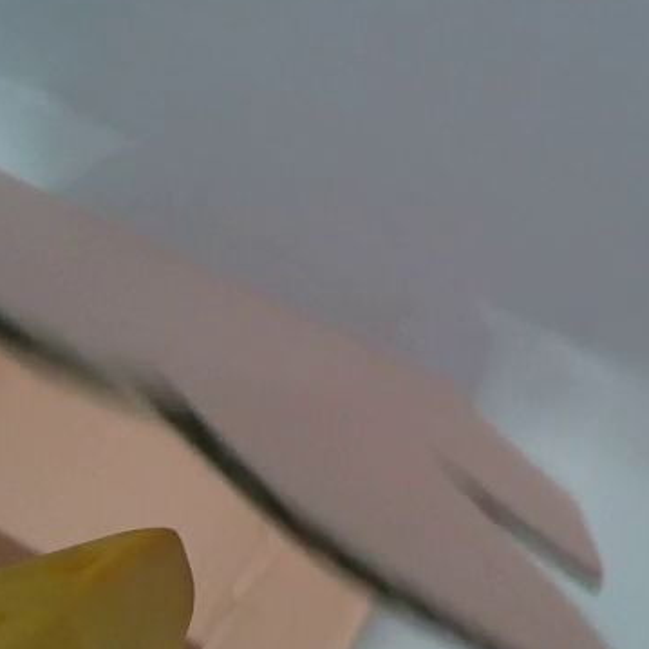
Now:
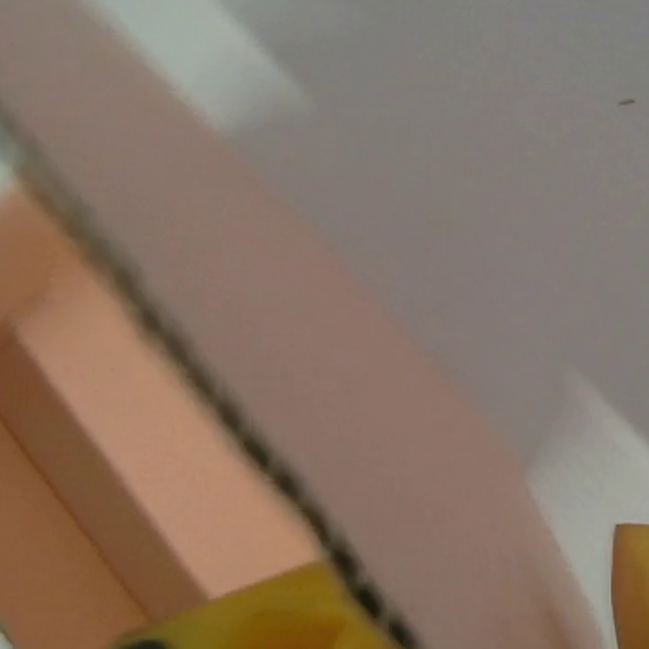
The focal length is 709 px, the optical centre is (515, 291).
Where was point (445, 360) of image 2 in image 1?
[404, 256]
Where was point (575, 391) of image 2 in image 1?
[538, 240]
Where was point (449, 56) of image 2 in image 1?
out of view
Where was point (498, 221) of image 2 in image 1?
[408, 111]
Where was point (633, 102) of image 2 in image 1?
out of view
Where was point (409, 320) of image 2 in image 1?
[356, 232]
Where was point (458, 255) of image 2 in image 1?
[381, 155]
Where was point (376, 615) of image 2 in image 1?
on the gripper
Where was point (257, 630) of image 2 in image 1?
on the gripper
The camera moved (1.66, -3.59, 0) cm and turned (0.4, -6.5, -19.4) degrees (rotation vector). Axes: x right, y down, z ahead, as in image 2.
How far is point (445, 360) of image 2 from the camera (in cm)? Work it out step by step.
Same point in image 1: (404, 256)
Lens distortion: small
With the camera's turn undone = (404, 256) rotated by (-0.4, 6.5, 19.4) degrees = (501, 240)
Parallax in y = 240 − 360 = -120 px
Pixels from centre = 240 − 291 = -51 px
Depth = (focal length × move down − pixels from centre × move ahead) / parallax = (709 × (-3.59) − (-51) × 0) / (-120) = (-2545.31 − 0) / (-120) = -2545.31 / (-120) = 21.2 cm
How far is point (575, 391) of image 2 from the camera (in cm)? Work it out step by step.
Same point in image 1: (538, 240)
Lens distortion: small
With the camera's turn undone = (538, 240) rotated by (-0.4, 6.5, 19.4) degrees = (633, 269)
Parallax in y = 269 − 391 = -122 px
Pixels from centre = 269 − 291 = -22 px
Depth = (focal length × move down − pixels from centre × move ahead) / parallax = (709 × (-3.59) − (-22) × 0) / (-122) = (-2545.31 − 0) / (-122) = -2545.31 / (-122) = 20.9 cm
